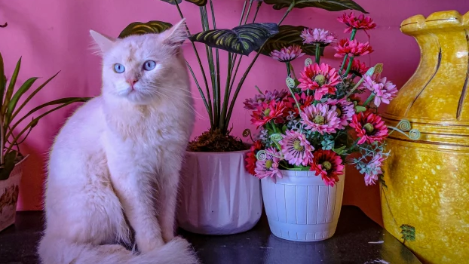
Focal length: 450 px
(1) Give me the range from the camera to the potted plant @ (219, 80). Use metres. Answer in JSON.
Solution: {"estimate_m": 0.794}
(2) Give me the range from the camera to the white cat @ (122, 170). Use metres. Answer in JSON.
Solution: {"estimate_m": 0.679}
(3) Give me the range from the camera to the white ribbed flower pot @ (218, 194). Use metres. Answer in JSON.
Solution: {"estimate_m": 0.746}
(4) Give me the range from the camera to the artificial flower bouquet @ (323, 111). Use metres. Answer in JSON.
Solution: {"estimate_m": 0.654}
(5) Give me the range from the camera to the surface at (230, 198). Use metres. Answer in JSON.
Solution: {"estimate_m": 0.747}
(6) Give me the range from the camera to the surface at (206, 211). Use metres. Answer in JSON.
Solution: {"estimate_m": 0.749}
